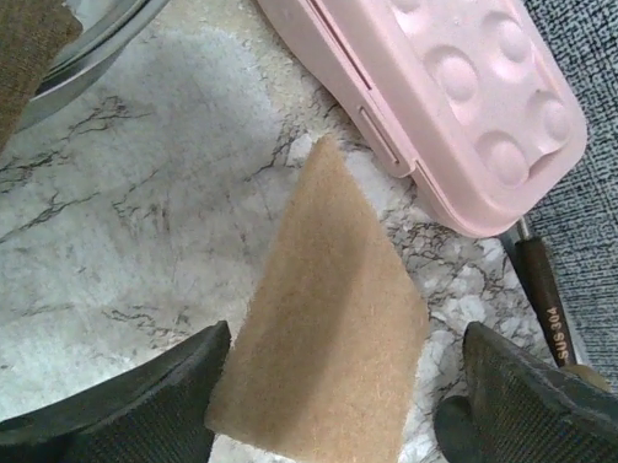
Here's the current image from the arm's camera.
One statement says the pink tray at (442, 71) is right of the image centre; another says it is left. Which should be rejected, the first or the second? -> The second
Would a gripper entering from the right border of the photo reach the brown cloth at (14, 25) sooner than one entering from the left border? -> No
